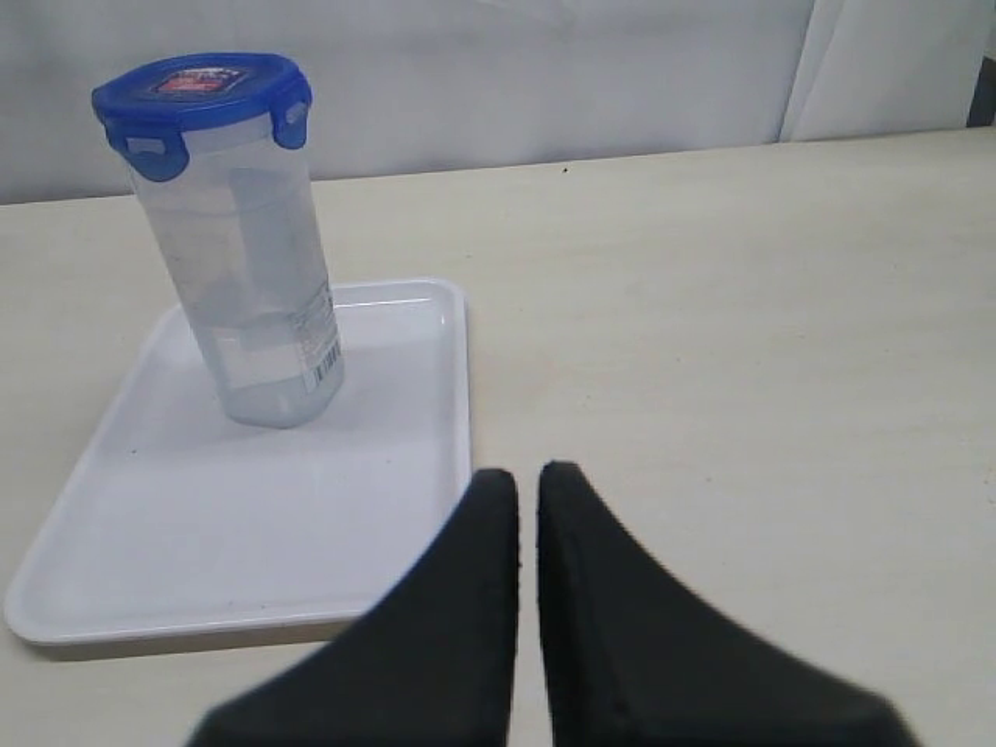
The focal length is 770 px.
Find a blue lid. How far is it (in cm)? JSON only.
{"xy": [171, 97], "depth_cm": 31.3}
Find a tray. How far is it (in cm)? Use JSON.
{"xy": [195, 522], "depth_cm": 36.7}
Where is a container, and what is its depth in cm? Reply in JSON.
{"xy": [209, 128], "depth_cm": 30.6}
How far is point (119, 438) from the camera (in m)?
0.41
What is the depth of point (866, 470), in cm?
37.3
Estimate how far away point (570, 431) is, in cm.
40.5
